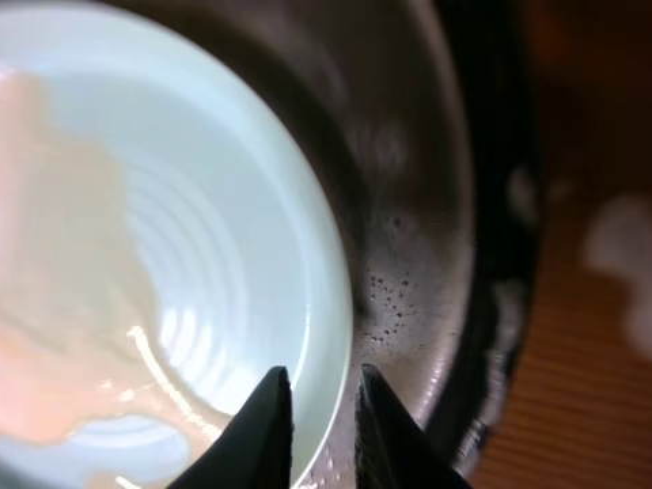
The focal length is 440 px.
How much distance separates the camera from the point at column 86, row 113? 5.7 inches
How far from the camera would you say the point at column 275, row 424 is? 2.8 inches
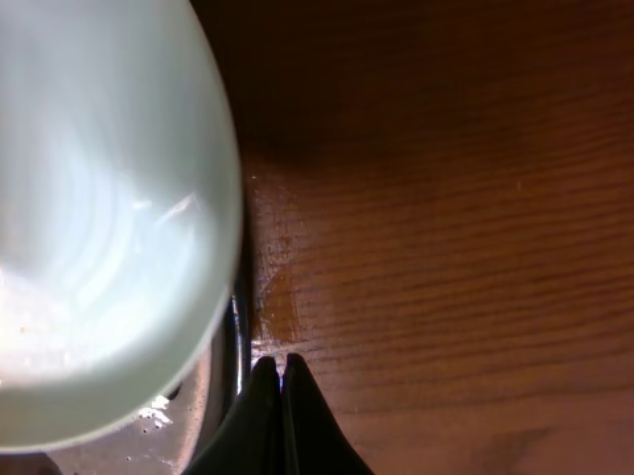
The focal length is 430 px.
How much distance separates the camera from the point at column 105, row 160? 4.8 inches
How far from the camera would you say the point at column 362, row 445 is? 7.2 inches
